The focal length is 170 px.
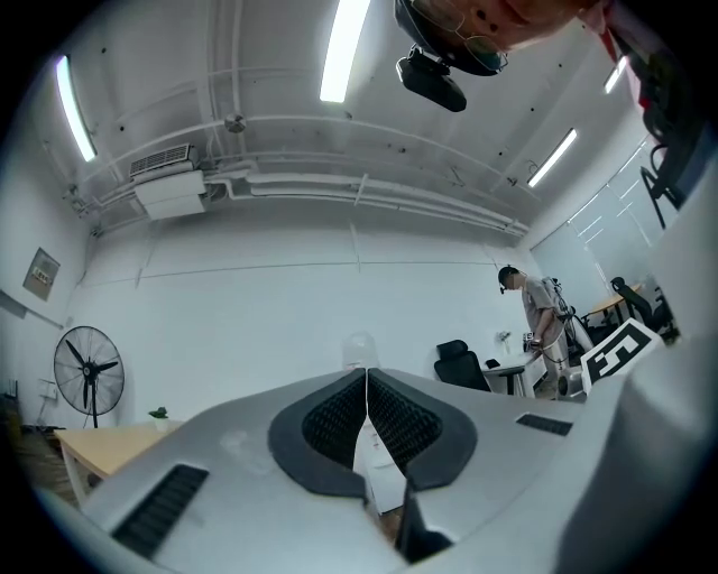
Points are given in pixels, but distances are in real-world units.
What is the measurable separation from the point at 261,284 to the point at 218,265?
1.803 ft

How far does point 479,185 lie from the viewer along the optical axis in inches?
102.48

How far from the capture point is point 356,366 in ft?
3.597

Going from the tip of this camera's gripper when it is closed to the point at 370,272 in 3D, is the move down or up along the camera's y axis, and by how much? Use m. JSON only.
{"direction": "up", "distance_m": 0.194}

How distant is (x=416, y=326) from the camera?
1.599 m

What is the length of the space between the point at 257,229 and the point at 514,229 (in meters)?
4.243

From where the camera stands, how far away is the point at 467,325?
1.759 m

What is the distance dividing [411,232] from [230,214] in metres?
2.360

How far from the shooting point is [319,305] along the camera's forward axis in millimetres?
1464

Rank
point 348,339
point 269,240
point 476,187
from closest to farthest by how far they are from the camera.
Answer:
point 348,339 → point 269,240 → point 476,187

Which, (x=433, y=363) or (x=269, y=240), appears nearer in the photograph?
(x=433, y=363)

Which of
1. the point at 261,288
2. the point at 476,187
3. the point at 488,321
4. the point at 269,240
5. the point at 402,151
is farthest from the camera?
the point at 476,187

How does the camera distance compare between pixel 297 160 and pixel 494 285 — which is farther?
pixel 494 285

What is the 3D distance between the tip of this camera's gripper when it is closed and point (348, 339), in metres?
1.143

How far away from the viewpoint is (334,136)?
5.542ft

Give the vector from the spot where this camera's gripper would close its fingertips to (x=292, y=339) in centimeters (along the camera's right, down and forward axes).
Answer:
(-58.2, 37.5, 117.1)

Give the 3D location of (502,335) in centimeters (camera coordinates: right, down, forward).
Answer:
(178.2, 63.6, 177.2)

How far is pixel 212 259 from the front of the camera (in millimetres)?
1381

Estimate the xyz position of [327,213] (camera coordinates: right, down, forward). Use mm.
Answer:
(-456, -923, 2015)

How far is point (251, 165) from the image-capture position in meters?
1.303

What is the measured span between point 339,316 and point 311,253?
722mm

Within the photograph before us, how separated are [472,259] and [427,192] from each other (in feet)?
4.299

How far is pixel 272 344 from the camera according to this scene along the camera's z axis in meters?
1.218

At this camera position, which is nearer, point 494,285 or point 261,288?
point 261,288

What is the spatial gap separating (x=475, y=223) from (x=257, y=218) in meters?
3.076

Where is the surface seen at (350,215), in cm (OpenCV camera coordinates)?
(-16.2, -91.7, 209.1)

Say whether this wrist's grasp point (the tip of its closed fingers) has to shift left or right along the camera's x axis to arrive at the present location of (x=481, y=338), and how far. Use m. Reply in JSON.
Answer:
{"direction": "right", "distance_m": 1.402}
